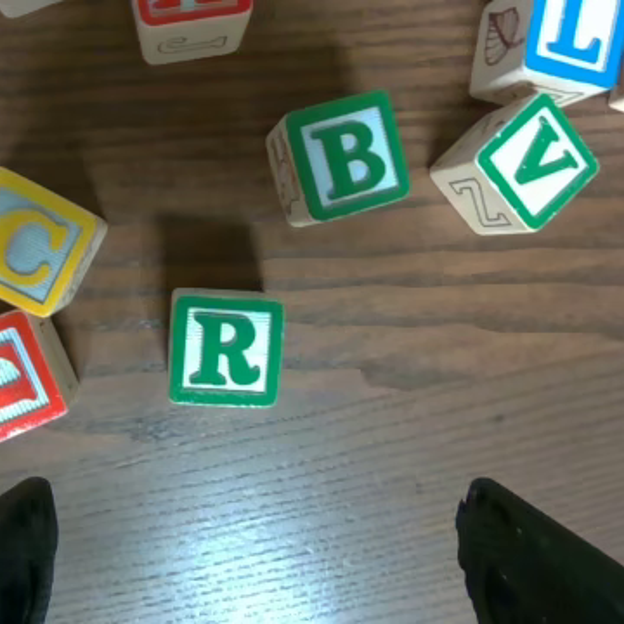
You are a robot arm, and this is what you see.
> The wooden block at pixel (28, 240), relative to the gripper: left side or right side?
Left!
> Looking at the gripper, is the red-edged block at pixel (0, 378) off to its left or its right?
Left.
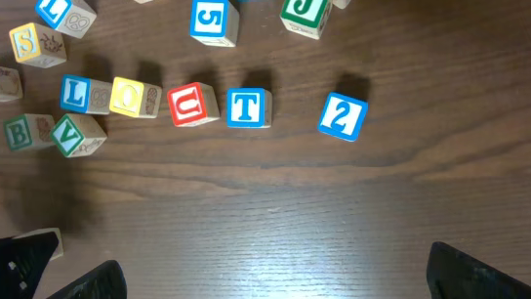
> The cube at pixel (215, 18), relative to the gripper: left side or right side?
Left!
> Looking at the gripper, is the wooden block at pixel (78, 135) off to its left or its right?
Left.
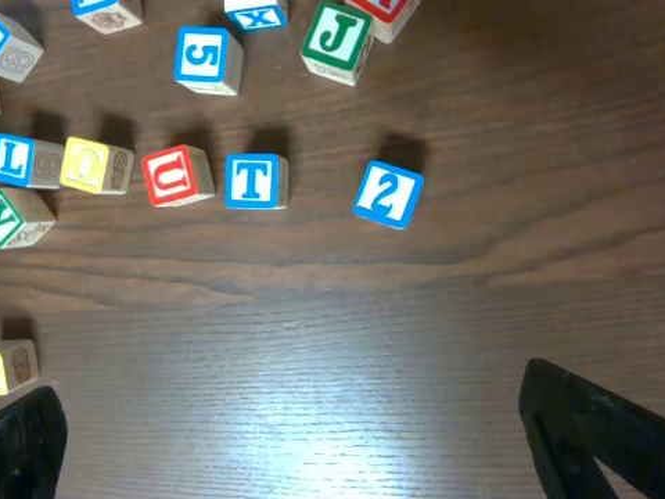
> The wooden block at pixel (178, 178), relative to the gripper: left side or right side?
Left!
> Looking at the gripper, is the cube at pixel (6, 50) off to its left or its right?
Left.
